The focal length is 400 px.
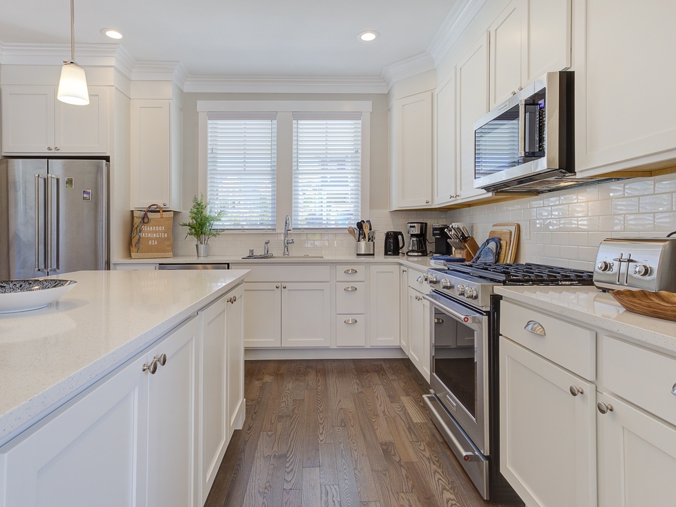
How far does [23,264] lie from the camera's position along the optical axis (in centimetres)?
336

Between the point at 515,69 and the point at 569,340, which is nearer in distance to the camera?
the point at 569,340

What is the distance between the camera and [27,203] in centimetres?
335

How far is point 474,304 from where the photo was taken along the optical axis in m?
1.71

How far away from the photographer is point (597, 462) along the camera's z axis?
3.50 feet

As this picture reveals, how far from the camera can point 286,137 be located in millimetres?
4115

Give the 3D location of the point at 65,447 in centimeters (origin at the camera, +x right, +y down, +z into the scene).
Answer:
(-42, 30, 64)

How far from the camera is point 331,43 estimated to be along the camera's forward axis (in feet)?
10.8

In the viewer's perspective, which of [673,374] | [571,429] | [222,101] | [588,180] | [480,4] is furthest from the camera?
[222,101]

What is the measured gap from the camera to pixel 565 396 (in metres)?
1.20

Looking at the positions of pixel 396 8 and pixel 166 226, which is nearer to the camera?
pixel 396 8

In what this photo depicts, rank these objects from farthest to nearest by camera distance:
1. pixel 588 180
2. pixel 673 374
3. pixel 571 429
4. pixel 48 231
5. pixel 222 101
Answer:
1. pixel 222 101
2. pixel 48 231
3. pixel 588 180
4. pixel 571 429
5. pixel 673 374

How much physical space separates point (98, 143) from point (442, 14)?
9.66 feet

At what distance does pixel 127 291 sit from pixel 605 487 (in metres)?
1.62

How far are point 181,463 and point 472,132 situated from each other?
239 cm

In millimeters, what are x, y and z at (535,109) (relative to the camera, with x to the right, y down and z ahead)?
(869, -633, 1740)

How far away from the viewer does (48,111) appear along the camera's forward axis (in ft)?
11.5

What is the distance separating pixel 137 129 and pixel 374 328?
2824 millimetres

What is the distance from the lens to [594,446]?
107cm

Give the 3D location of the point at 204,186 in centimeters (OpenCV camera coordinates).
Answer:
(-134, -68, 413)

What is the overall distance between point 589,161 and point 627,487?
1122mm

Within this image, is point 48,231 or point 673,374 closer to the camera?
point 673,374

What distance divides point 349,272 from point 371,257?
43 centimetres
